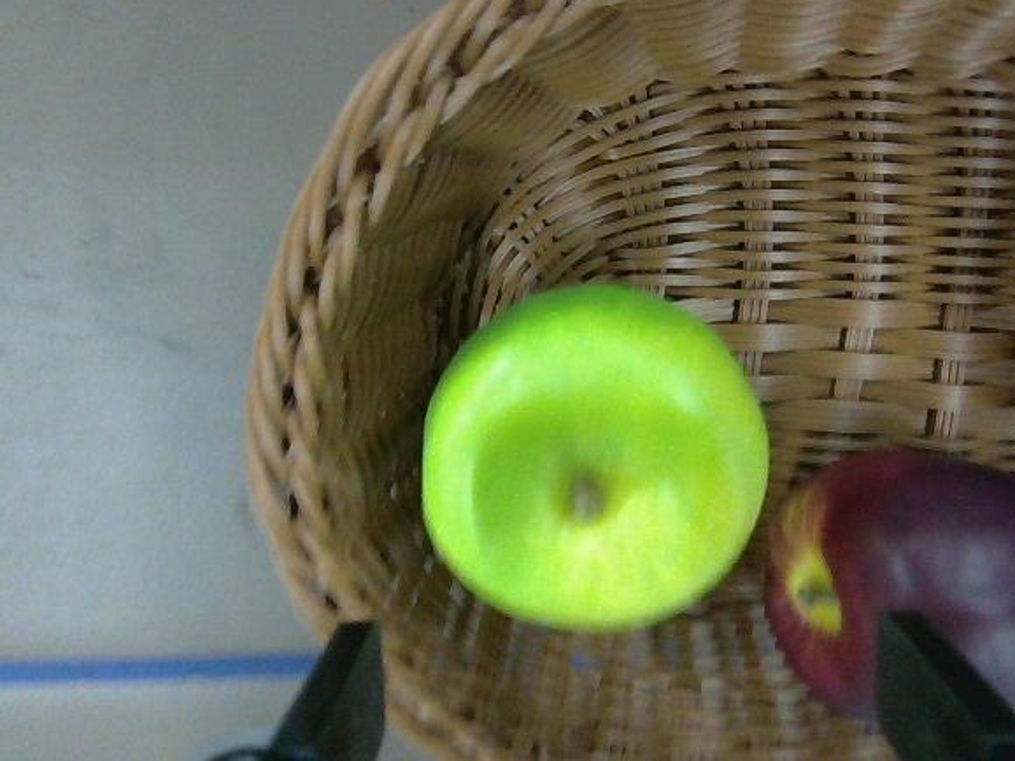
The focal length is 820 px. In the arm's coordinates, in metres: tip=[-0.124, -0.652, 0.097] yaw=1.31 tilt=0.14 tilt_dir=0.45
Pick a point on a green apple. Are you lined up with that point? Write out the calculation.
Green apple: at (593, 463)
Spot straight below the gripper: (573, 457)
Error right in the image ~ -0.002 m
Error up in the image ~ 0.024 m
Image right, in the arm's axes = (cos(yaw), sin(yaw)) = (cos(1.31), sin(1.31)) = (0.258, 0.966)
Image up, in the arm's axes = (-sin(yaw), cos(yaw)) = (-0.966, 0.258)
Move = error right * image right + error up * image up = -0.002 * (0.258, 0.966) + 0.024 * (-0.966, 0.258) = (-0.024, 0.004) m
Target = tip + move = (-0.124, -0.652) + (-0.024, 0.004) = (-0.148, -0.648) m
Distance to move = sqrt((-0.024)**2 + 0.004**2) = 0.024 m
Lined up (within 0.02 m)? 0.024 >= 0.02, so no
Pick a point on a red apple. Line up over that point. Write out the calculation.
Red apple: at (952, 540)
Spot straight below the gripper: (573, 457)
Error right in the image ~ 0.091 m
Error up in the image ~ -0.006 m
Image right, in the arm's axes = (cos(yaw), sin(yaw)) = (cos(1.31), sin(1.31)) = (0.258, 0.966)
Image up, in the arm's axes = (-sin(yaw), cos(yaw)) = (-0.966, 0.258)
Move = error right * image right + error up * image up = 0.091 * (0.258, 0.966) + (-0.006) * (-0.966, 0.258) = (0.029, 0.086) m
Target = tip + move = (-0.124, -0.652) + (0.029, 0.086) = (-0.095, -0.566) m
Distance to move = sqrt(0.029**2 + 0.086**2) = 0.091 m
Already lined up (within 0.02 m)? 0.091 >= 0.02, so no
